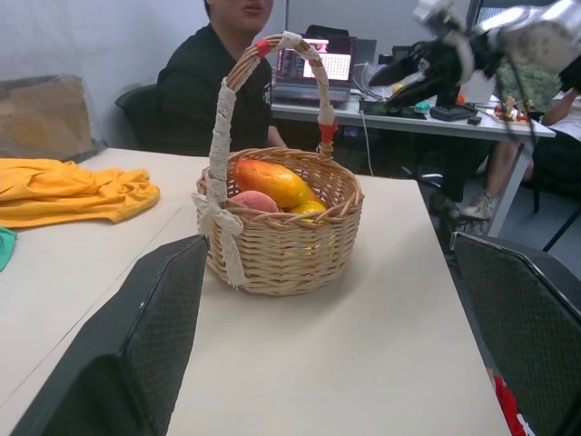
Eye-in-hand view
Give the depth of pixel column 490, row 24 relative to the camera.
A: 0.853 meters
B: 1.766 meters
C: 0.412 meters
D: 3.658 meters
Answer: C
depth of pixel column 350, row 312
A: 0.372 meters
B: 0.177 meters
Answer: A
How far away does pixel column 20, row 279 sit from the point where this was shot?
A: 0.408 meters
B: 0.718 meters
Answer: A
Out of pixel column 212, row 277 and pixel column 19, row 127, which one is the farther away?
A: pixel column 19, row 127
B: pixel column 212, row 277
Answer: A
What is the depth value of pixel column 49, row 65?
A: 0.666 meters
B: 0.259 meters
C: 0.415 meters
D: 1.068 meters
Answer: A
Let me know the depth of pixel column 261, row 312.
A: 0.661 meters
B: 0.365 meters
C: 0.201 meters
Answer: B
